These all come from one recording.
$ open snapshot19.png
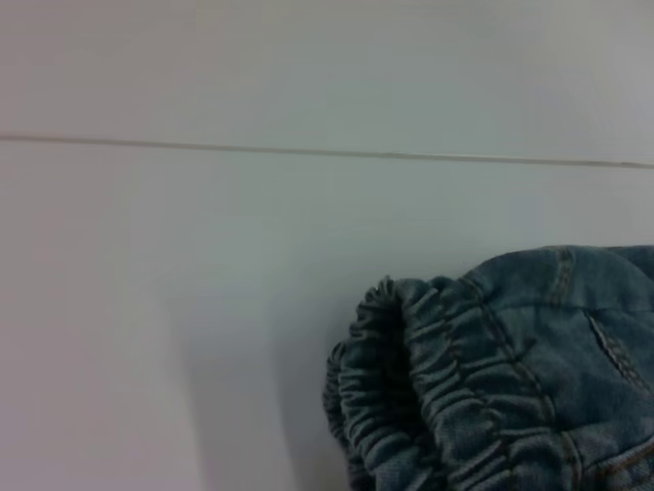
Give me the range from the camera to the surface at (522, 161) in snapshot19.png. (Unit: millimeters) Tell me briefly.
383 mm or so.
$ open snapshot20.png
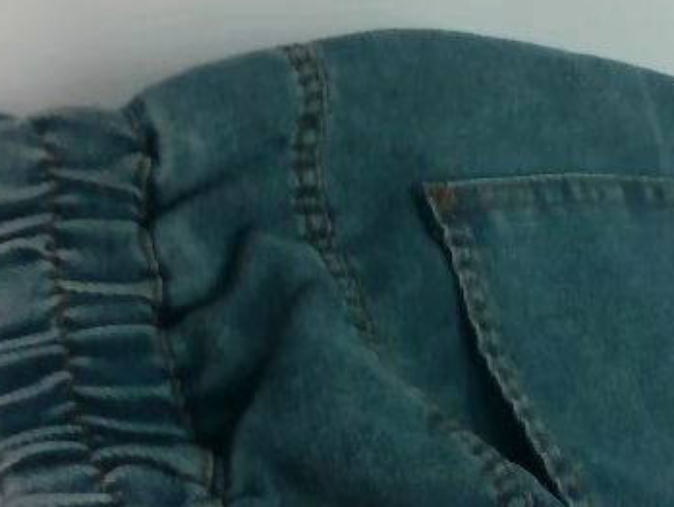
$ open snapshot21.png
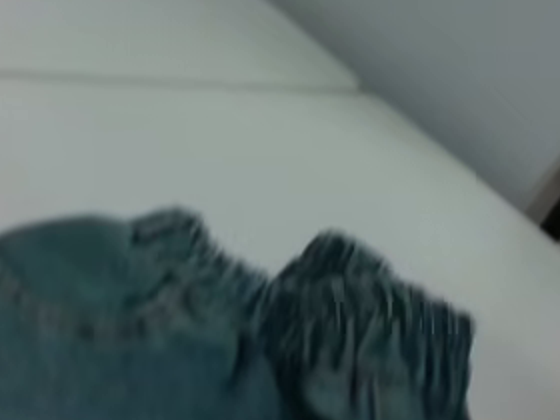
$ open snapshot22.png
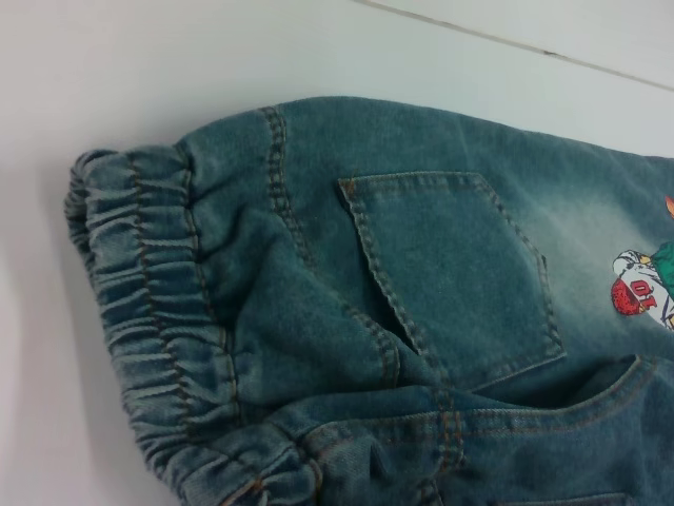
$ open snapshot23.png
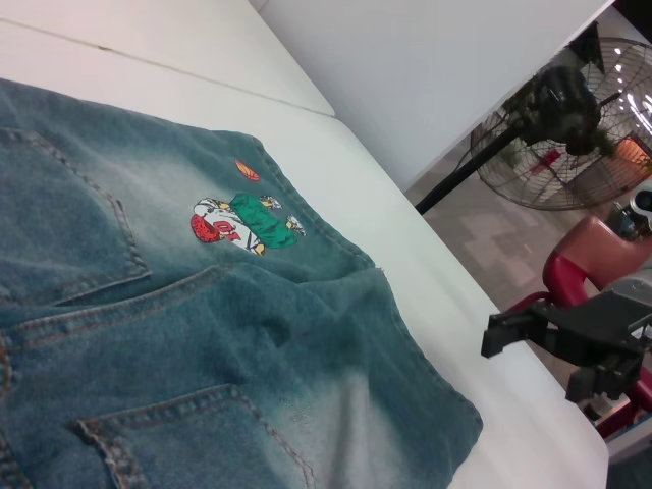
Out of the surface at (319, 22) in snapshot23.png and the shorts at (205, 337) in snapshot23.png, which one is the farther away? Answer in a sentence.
The surface at (319, 22) in snapshot23.png is more distant.
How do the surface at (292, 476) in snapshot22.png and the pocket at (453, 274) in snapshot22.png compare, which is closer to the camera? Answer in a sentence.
The closer one is the surface at (292, 476) in snapshot22.png.
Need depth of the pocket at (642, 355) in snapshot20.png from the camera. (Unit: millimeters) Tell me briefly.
About 321 mm from the camera.
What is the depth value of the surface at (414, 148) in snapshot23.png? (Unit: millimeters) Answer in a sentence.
That's 953 mm.
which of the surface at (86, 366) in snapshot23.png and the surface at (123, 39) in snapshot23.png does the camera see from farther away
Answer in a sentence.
The farther one is the surface at (123, 39) in snapshot23.png.
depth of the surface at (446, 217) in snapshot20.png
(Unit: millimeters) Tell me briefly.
Around 304 mm.
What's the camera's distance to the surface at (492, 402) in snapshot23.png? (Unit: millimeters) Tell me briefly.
610 mm.
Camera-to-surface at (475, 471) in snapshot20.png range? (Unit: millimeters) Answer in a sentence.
I'd estimate 243 mm.
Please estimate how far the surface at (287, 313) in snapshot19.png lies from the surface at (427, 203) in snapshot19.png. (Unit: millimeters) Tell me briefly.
About 114 mm apart.
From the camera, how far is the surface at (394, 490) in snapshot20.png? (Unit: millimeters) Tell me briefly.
Approximately 234 mm.
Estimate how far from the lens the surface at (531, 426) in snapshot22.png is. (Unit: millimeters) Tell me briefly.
Somewhere near 277 mm.
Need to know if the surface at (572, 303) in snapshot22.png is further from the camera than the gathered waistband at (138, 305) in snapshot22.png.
Yes
